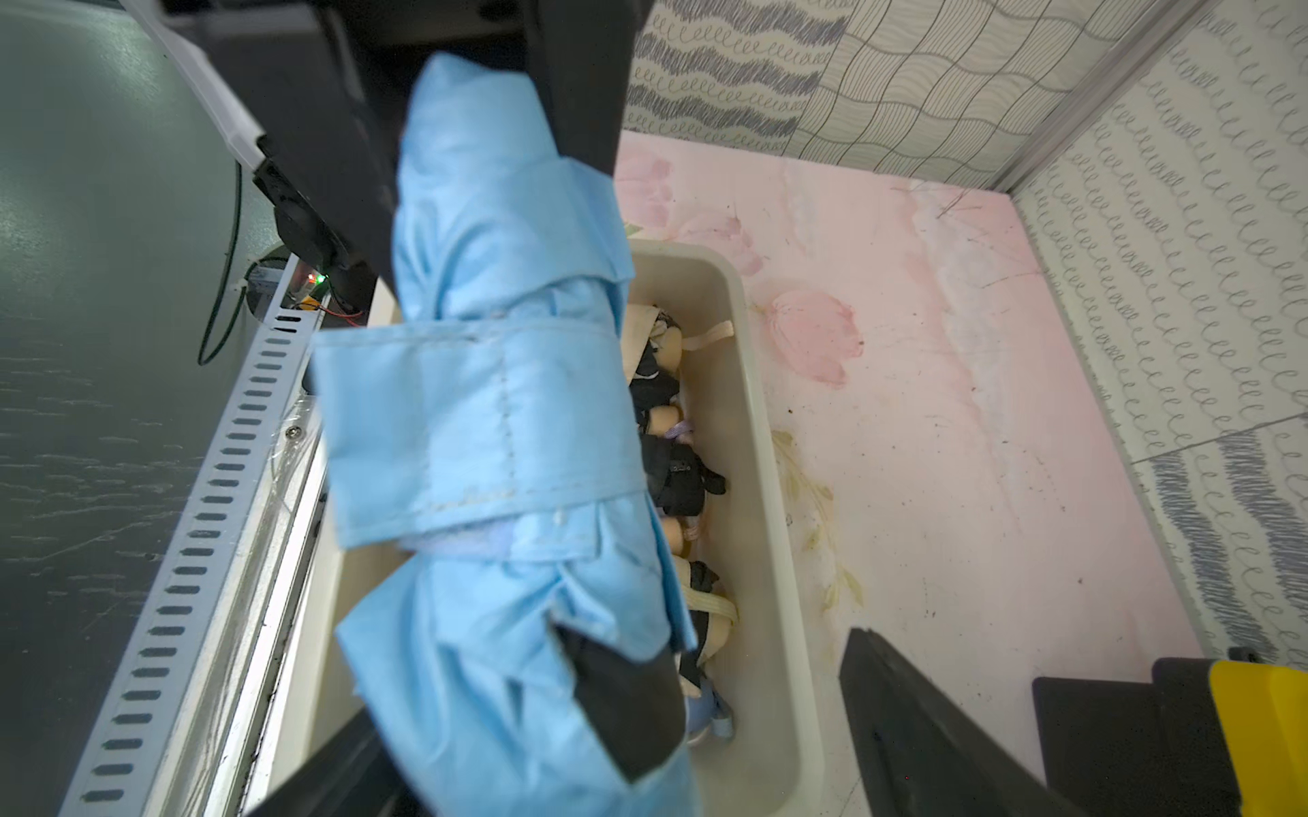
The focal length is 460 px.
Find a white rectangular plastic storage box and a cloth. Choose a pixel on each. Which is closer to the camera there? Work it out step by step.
White rectangular plastic storage box: pixel (760, 773), depth ~ 21.0 cm
Cloth: pixel (484, 449), depth ~ 7.6 cm
Comparison: 7.6 < 21.0
Closer: cloth
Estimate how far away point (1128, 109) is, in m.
0.533
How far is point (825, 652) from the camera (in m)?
0.353
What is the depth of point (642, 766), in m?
0.073
